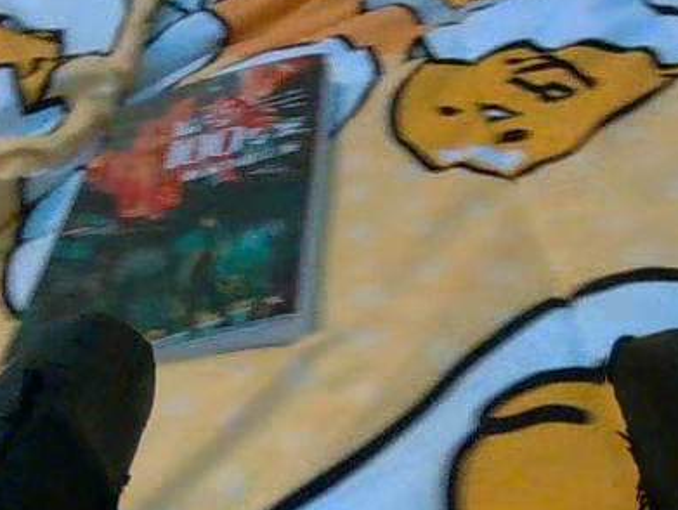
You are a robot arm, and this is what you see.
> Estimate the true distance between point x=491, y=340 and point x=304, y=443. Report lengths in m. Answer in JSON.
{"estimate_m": 0.070}
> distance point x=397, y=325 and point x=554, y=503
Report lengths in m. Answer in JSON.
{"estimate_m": 0.083}
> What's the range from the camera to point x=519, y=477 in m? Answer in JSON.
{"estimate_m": 0.195}
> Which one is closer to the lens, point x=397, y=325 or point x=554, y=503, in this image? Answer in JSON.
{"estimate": "point x=554, y=503"}
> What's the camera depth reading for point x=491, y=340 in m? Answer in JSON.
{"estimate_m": 0.232}
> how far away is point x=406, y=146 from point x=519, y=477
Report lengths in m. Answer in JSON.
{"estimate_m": 0.185}
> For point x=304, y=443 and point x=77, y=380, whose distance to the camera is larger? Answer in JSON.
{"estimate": "point x=304, y=443"}
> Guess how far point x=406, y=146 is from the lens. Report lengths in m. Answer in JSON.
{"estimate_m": 0.339}
